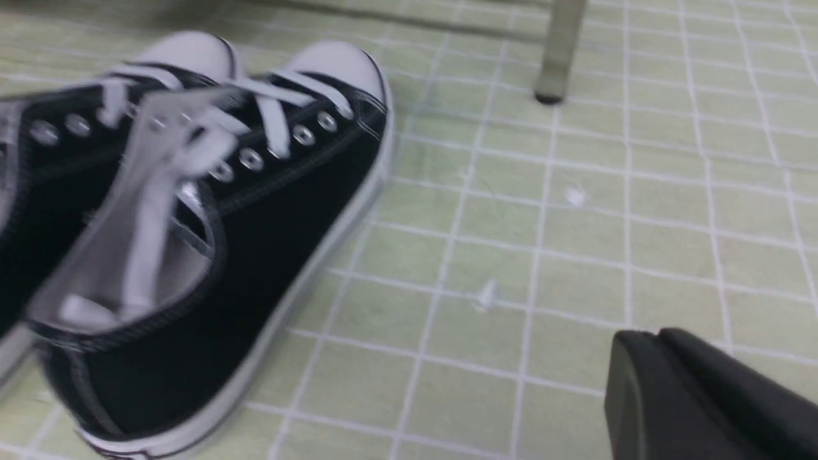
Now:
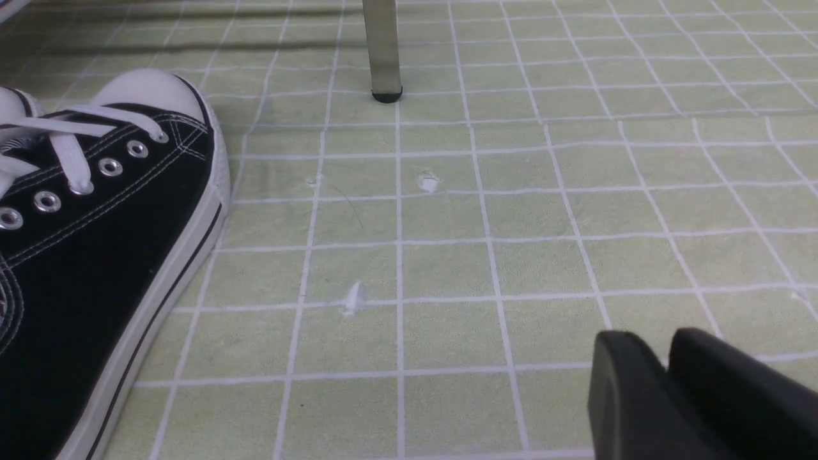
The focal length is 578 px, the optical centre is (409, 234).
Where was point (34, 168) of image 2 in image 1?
[246, 128]
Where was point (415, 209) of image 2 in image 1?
[558, 221]
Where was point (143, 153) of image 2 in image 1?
[331, 126]
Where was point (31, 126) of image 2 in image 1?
[245, 87]
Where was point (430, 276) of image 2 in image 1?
[563, 290]
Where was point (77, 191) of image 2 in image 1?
[276, 155]
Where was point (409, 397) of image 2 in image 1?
[527, 402]
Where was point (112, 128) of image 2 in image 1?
[308, 98]
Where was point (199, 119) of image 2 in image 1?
[379, 99]
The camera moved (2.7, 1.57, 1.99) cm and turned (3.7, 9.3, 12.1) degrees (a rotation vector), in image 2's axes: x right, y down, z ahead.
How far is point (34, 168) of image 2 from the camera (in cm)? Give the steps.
In image 1: (246, 128)
Lens distortion: small
Without the rotation = (246, 128) rotated by (-3.7, -9.3, -12.1) degrees = (125, 209)
Parallax in x = 125 - 34 = 91 px
Pixels from centre = 125 - 409 = -284 px
Depth = (focal length * move right - pixels from centre * move ahead) / parallax = (578 * 2.7 - (-284) * 1.99) / 91 = (1560.6 - (-565.16)) / 91 = 2125.76 / 91 = 23.4 cm
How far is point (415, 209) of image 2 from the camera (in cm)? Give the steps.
In image 1: (558, 221)
Lens distortion: small
Without the rotation = (558, 221) rotated by (-3.7, -9.3, -12.1) degrees = (460, 238)
Parallax in x = 460 - 415 = 45 px
Pixels from centre = 460 - 409 = 51 px
Depth = (focal length * move right - pixels from centre * move ahead) / parallax = (578 * 2.7 - 51 * 1.99) / 45 = (1560.6 - 101.49) / 45 = 1459.11 / 45 = 32.4 cm
